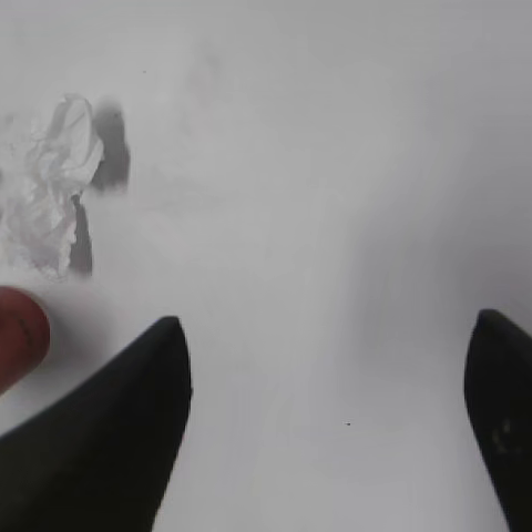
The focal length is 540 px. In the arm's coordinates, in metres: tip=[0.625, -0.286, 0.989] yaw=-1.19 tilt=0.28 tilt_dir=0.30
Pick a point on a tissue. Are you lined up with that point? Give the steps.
Tissue: pixel (36, 235)
Where the gripper would land: (315, 239)
Gap right in the picture ≈ -0.149 m
Gap up in the picture ≈ 0.007 m
Picture right, in the arm's axes = (cos(yaw), sin(yaw)) = (cos(-1.19), sin(-1.19)) = (0.372, -0.928)
Picture up, in the arm's axes = (-sin(yaw), cos(yaw)) = (0.928, 0.372)
Move = gap right × picture right + gap up × picture up = -0.149 × (0.372, -0.928) + 0.007 × (0.928, 0.372) = (-0.049, 0.141) m
Target = tip + move = (0.625, -0.286) + (-0.049, 0.141) = (0.576, -0.145) m
Distance to move = √((-0.049)² + 0.141²) = 0.149 m
Lined up (within 0.02 m)? 0.149 ≥ 0.02, so no
